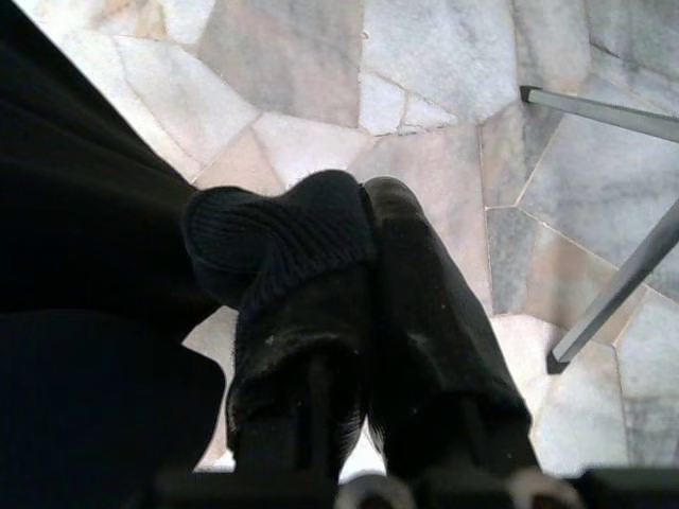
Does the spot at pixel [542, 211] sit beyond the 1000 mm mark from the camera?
No.
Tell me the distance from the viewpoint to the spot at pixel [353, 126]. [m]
0.715 m.
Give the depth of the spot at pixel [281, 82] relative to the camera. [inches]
28.3 in.
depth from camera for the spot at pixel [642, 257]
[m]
0.487 m.
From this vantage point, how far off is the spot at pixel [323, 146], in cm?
70.6 cm.
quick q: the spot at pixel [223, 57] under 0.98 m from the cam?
Yes.
